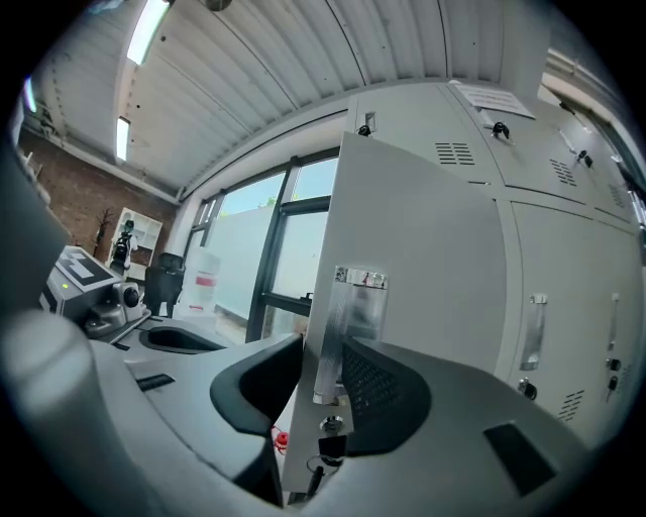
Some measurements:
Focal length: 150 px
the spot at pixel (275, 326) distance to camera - 4.1 ft
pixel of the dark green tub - not found
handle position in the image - (348, 323)
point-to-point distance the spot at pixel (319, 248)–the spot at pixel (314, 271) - 0.6 ft
